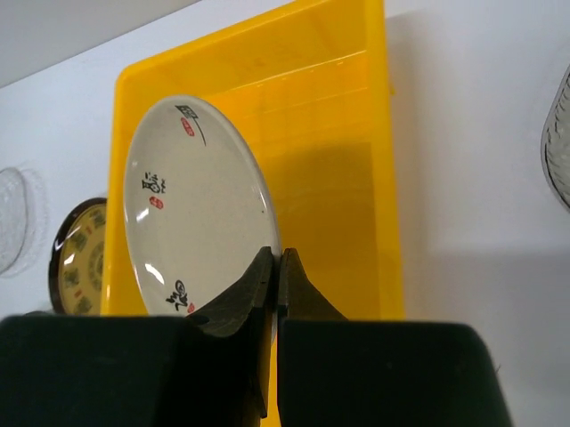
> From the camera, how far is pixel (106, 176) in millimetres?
405 mm
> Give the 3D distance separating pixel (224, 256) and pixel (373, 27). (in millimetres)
169 mm
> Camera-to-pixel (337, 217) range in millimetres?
272 mm
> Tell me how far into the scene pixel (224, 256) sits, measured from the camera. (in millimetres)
187 mm
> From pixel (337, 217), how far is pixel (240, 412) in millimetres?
215 mm
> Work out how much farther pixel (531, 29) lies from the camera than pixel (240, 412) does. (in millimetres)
169 mm
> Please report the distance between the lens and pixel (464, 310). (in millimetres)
228 mm
